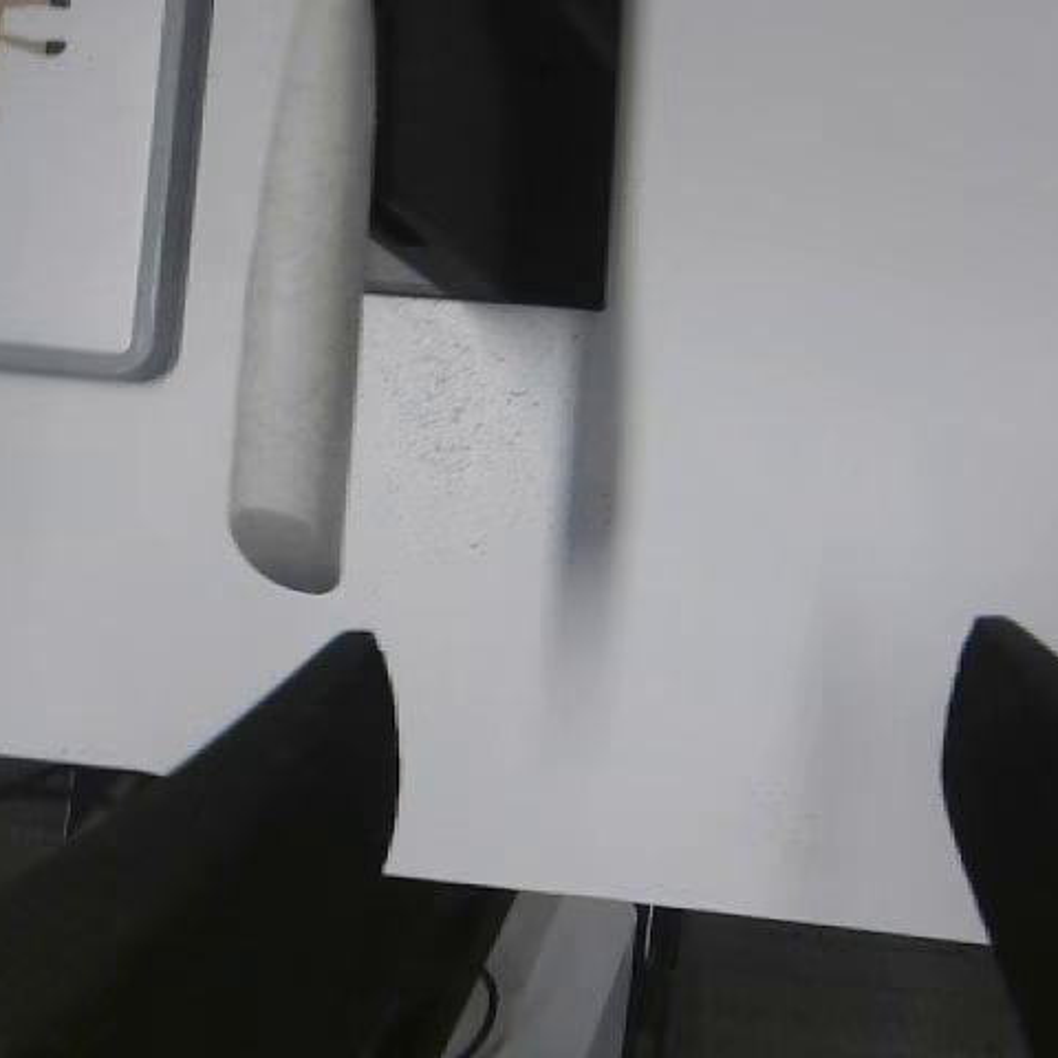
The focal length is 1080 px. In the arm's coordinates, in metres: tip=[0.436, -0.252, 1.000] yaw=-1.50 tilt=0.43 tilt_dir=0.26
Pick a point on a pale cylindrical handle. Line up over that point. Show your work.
Pale cylindrical handle: pixel (311, 243)
Spot straight below the gripper: (723, 566)
Error right in the picture ≈ -0.070 m
Error up in the picture ≈ 0.070 m
Picture right, in the arm's axes = (cos(yaw), sin(yaw)) = (cos(-1.50), sin(-1.50)) = (0.071, -0.997)
Picture up, in the arm's axes = (-sin(yaw), cos(yaw)) = (0.997, 0.071)
Move = error right · picture right + error up · picture up = -0.070 · (0.071, -0.997) + 0.070 · (0.997, 0.071) = (0.065, 0.075) m
Goal = tip + move = (0.436, -0.252) + (0.065, 0.075) = (0.501, -0.177) m
Distance to move = √(0.065² + 0.075²) = 0.099 m
Lined up before the move (within 0.02 m)? 0.099 ≥ 0.02, so no
